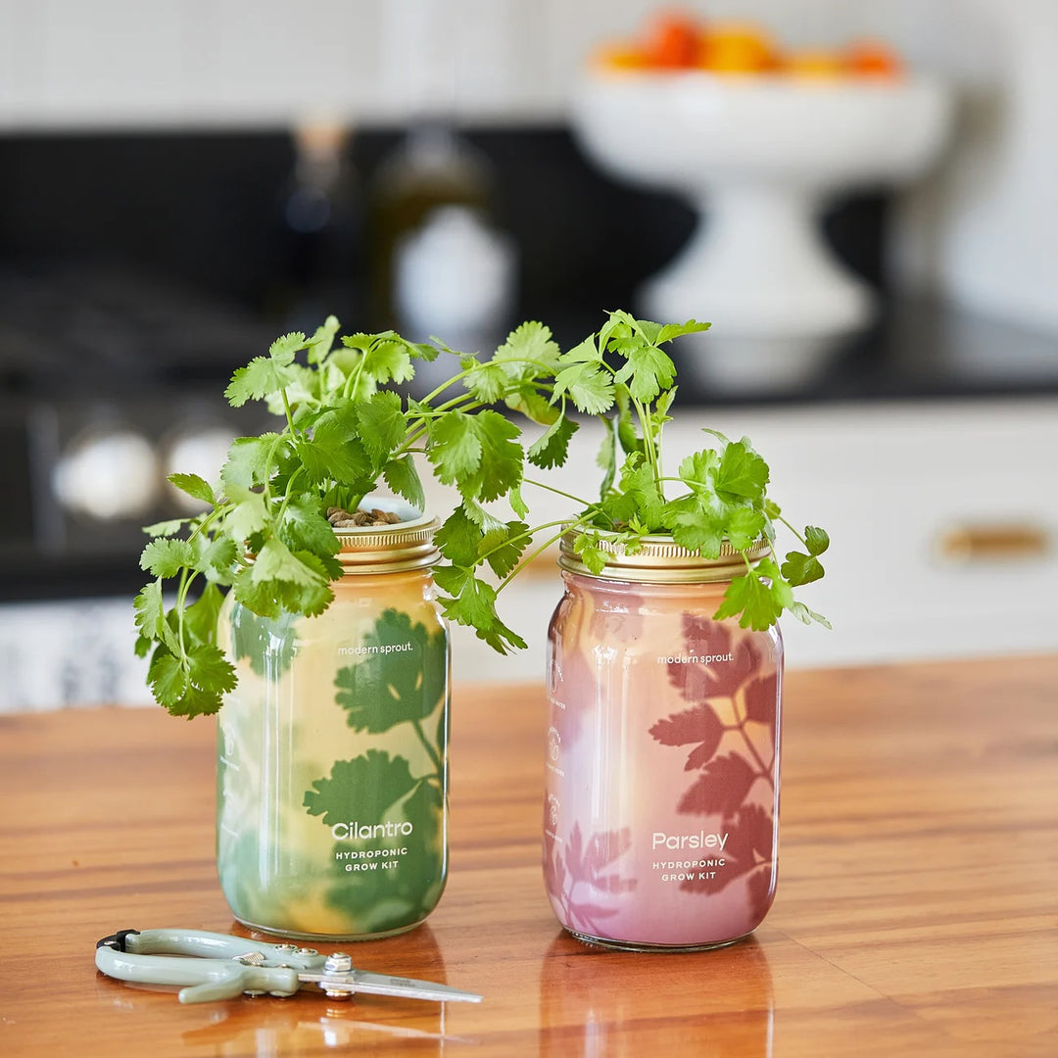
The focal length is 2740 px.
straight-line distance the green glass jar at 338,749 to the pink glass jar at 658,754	12.9 cm
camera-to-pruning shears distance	106.5 cm
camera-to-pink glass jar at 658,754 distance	109.4 cm
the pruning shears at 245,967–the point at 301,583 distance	15.4 cm
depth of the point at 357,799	110.3 cm
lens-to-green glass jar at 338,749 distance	110.1 cm
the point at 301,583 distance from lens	103.9 cm
